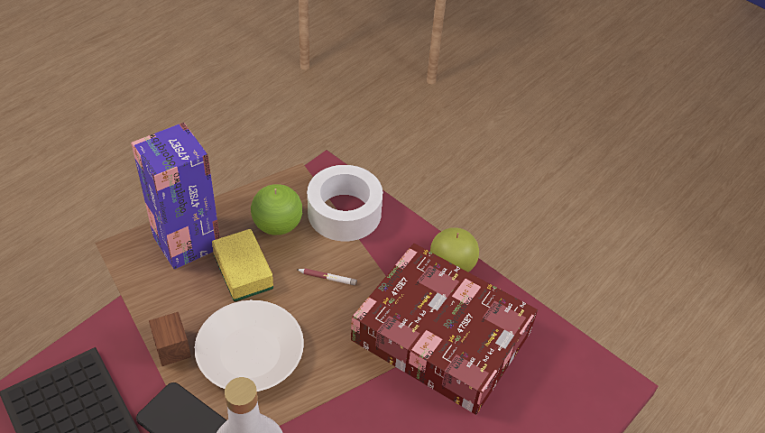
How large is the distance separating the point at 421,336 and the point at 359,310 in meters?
0.092

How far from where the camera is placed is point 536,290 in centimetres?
213.5

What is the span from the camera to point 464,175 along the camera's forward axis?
2.375 metres

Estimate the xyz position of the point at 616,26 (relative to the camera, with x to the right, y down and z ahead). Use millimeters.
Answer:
(755, -612, 2839)

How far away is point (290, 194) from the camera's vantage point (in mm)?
1307

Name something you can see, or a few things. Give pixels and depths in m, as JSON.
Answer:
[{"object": "plate", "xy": [249, 344], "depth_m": 1.208}, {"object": "block", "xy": [170, 338], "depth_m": 1.160}]

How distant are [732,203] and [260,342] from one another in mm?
1605

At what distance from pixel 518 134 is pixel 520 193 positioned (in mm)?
224

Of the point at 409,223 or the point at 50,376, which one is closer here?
the point at 50,376

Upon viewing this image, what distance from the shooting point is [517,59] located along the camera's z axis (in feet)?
8.882

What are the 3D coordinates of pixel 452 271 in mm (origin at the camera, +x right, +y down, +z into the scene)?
(98, 77, 1238)

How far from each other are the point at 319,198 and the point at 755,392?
121.5 cm

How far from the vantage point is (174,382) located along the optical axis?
1159 mm

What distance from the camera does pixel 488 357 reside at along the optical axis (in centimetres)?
114.9

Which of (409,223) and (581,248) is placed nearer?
(409,223)

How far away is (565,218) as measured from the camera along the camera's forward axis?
7.518 feet

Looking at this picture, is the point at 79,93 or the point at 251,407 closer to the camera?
the point at 251,407

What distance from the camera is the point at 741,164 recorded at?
2455 millimetres
